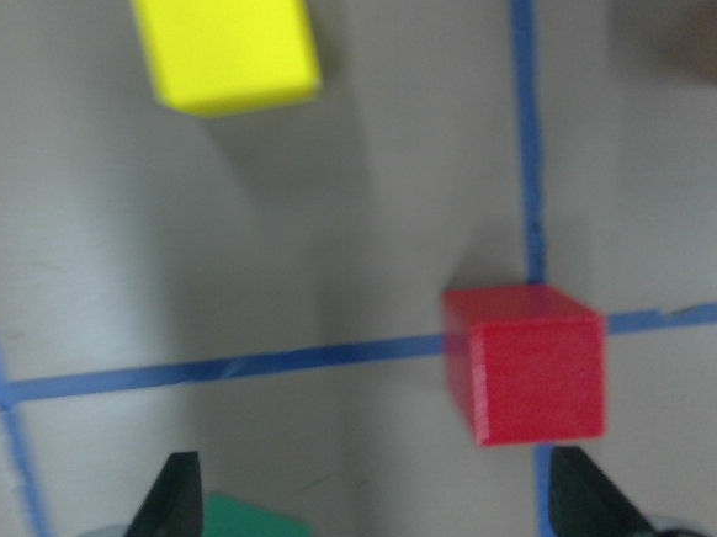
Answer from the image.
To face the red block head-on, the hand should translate 5.7 cm to the right and 2.2 cm up.
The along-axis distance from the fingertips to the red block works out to 4.5 cm.
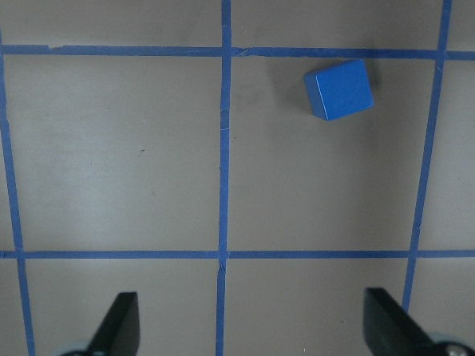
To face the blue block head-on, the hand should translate 10.4 cm to the right and 10.8 cm up.
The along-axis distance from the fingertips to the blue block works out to 21.9 cm.
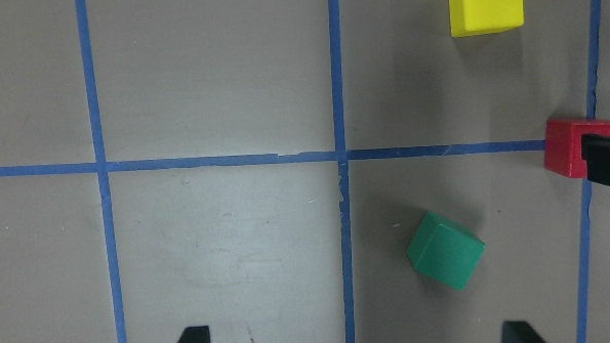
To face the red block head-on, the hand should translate 20.8 cm to the right and 5.4 cm up.
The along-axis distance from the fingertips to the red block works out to 27.4 cm.
